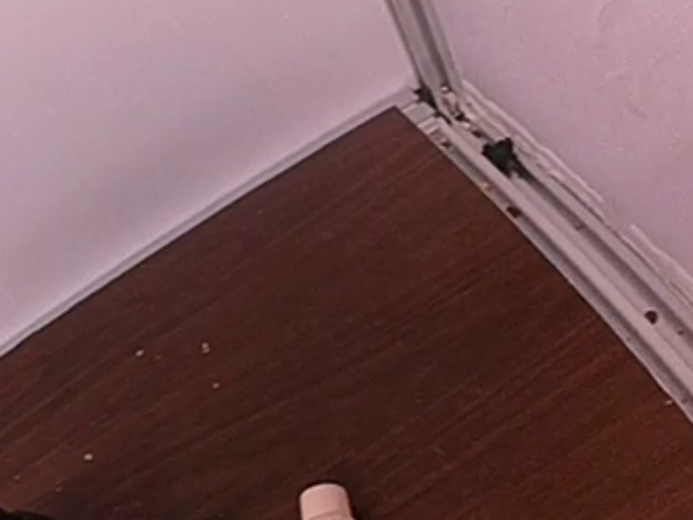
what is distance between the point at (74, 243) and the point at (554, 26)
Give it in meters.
0.413
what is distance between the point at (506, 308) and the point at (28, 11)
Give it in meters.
0.386
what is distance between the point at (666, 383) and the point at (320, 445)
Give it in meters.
0.197
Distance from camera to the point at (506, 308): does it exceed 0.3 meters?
yep
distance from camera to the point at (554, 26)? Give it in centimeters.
39.8
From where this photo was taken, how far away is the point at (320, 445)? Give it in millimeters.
396
